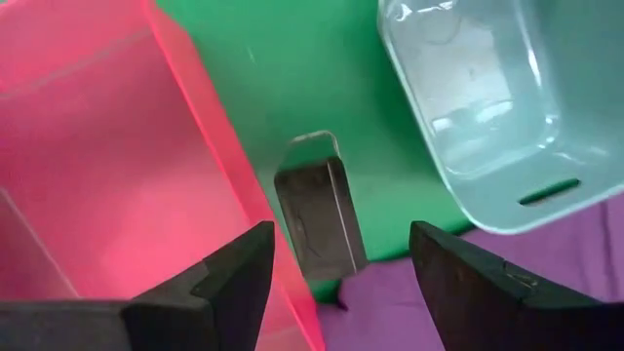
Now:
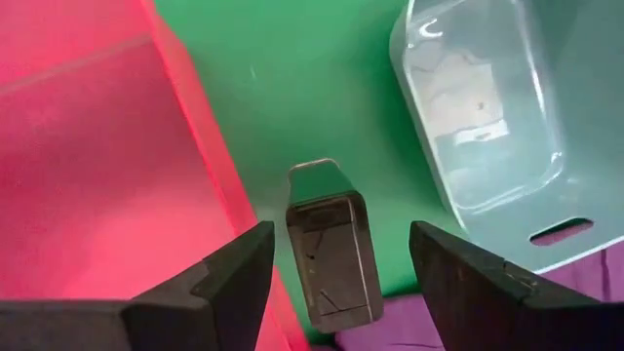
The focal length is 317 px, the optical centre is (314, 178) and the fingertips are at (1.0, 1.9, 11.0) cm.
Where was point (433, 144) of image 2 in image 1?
[423, 114]
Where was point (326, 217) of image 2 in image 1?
[309, 183]
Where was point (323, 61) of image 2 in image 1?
[316, 40]
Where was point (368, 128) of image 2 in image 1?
[361, 101]
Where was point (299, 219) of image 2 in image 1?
[286, 184]
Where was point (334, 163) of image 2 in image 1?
[331, 135]
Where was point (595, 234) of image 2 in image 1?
[582, 194]
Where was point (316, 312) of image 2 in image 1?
[305, 264]
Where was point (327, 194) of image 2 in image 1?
[310, 160]
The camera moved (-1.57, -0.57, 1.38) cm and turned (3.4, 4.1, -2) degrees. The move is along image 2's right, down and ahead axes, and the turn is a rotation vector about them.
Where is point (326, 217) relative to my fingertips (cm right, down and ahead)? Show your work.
Same point in image 1: (309, 183)
Lens distortion: small
With the camera's turn undone = (309, 183) rotated by (-3.4, -4.1, 2) degrees = (286, 201)
Shift in x = 286 - 326 = -40 px
Pixels from centre = 286 - 314 = -28 px
Depth = (focal length * move right - pixels from centre * move ahead) / shift = (317 * (-1.57) - (-28) * 1.38) / (-40) = (-497.69 - (-38.64)) / (-40) = -459.05 / (-40) = 11.5 cm
Right of the camera = (x - centre x) * depth / focal length = (326 - 314) * 11.5 / 317 = 0.4 cm
Down from the camera = (y - centre y) * depth / focal length = (217 - 178) * 11.5 / 317 = 1.4 cm
Offset = (right, down, depth) - fingertips = (0.4, 1.4, 11.5) - (1.0, 1.9, 11.0) = (-0.6, -0.5, 0.5) cm
Between the fingers? maybe
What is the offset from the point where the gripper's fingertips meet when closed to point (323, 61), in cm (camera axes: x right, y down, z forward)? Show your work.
Same point in image 1: (316, 40)
Lens distortion: small
With the camera's turn undone = (316, 40) rotated by (-3.4, -4.1, 2) degrees = (298, 61)
Shift in x = 298 - 323 = -25 px
Pixels from centre = 298 - 314 = -16 px
Depth = (focal length * move right - pixels from centre * move ahead) / shift = (317 * (-1.57) - (-16) * 1.38) / (-25) = (-497.69 - (-22.08)) / (-25) = -475.61 / (-25) = 19.0 cm
Right of the camera = (x - centre x) * depth / focal length = (323 - 314) * 19.0 / 317 = 0.5 cm
Down from the camera = (y - centre y) * depth / focal length = (61 - 178) * 19.0 / 317 = -7.0 cm
Offset = (right, down, depth) - fingertips = (0.5, -7.0, 19.0) - (1.0, 1.9, 11.0) = (-0.5, -8.9, 8.0) cm
Between the fingers? no
